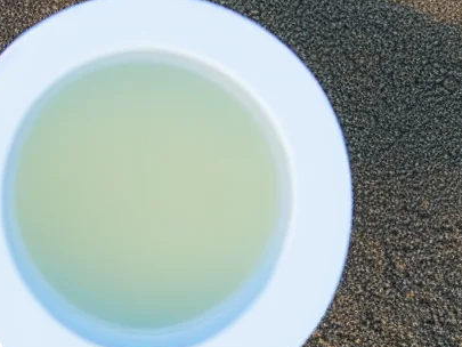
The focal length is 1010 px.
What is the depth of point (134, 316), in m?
0.58
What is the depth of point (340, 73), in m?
0.72
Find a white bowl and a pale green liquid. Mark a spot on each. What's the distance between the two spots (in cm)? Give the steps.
White bowl: at (290, 269), depth ≈ 53.8 cm
Pale green liquid: at (145, 193), depth ≈ 58.9 cm
Difference across the image ≈ 9.3 cm
Depth difference = 58.9 − 53.8 = 5.1 cm
Total distance = √(difference across the image² + depth difference²) = √(9.3² + 5.1²) = 10.6 cm
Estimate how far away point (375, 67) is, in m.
0.72
